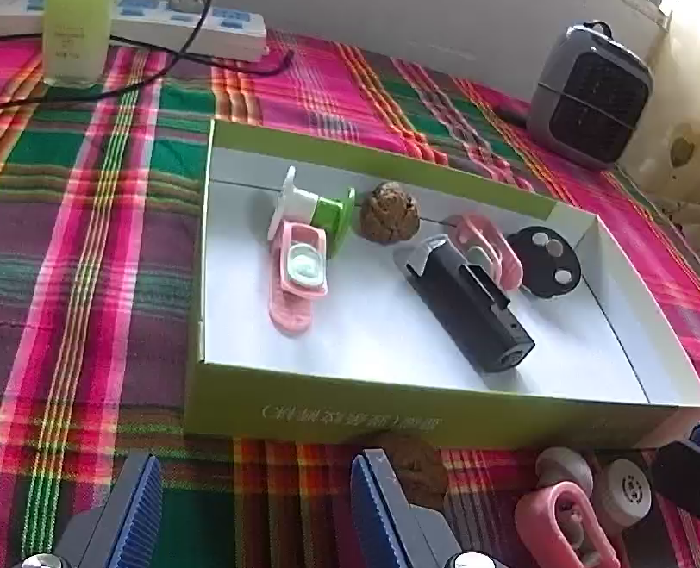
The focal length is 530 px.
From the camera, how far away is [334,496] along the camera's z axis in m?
0.16

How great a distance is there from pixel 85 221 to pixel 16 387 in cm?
9.2

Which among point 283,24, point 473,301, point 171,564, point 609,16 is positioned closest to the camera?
point 171,564

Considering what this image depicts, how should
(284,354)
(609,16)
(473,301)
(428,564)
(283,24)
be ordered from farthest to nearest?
(609,16), (283,24), (473,301), (284,354), (428,564)

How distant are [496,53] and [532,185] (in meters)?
0.35

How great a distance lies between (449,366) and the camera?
219 millimetres

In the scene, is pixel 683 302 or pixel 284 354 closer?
pixel 284 354

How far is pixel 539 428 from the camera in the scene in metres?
0.18

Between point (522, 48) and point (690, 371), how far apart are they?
1.869 ft

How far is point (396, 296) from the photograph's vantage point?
9.41 inches

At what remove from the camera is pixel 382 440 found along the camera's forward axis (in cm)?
16.6

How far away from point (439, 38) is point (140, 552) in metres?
0.68

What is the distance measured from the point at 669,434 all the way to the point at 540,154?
1.069 feet

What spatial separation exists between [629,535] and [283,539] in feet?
0.50

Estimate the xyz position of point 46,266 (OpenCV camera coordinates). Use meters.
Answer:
(-0.118, -0.009, 0.185)

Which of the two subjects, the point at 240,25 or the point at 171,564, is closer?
the point at 171,564

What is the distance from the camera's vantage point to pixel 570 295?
11.82 inches

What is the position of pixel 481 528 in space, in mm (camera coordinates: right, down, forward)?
(49, 83, 168)

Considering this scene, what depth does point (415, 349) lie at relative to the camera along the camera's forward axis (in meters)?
0.22

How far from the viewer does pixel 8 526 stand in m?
0.11

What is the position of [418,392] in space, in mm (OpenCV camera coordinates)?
(21, 31, 154)

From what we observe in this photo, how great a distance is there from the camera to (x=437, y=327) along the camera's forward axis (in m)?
0.23

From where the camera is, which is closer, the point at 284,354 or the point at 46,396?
the point at 46,396
